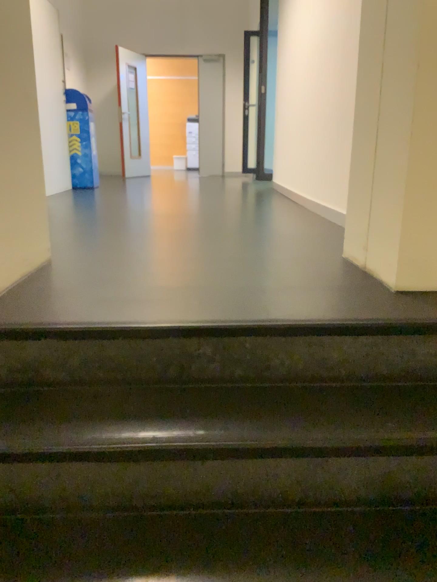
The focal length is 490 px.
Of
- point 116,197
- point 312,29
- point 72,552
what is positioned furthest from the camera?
point 116,197

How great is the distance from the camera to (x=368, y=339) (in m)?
1.27

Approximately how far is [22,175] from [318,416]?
1.22 m

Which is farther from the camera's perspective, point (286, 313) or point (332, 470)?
point (286, 313)

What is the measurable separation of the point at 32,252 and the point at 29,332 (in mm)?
563

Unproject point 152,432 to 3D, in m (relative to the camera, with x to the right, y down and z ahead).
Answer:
(-0.14, 0.33, 1.08)

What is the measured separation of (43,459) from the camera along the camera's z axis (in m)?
1.03

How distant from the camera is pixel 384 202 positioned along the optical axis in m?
1.63

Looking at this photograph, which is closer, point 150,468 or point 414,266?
point 150,468

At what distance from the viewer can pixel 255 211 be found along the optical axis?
138 inches

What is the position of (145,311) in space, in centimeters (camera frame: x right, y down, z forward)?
(-20, 7, 135)

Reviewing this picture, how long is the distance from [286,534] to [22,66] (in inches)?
60.0

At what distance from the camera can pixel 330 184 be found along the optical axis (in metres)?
3.13

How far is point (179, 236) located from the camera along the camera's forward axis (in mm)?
2520

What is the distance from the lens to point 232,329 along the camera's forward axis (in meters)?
1.25

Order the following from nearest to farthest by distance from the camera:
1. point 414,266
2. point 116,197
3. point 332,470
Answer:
point 332,470 → point 414,266 → point 116,197

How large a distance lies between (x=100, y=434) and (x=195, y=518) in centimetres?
28

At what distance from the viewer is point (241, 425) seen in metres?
1.11

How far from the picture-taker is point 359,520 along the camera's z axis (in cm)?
104

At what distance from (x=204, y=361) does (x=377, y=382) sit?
46 centimetres

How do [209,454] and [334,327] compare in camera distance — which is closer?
[209,454]

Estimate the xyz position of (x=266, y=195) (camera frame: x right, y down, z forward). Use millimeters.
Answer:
(459, -841, 4609)

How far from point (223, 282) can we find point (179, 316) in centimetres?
39
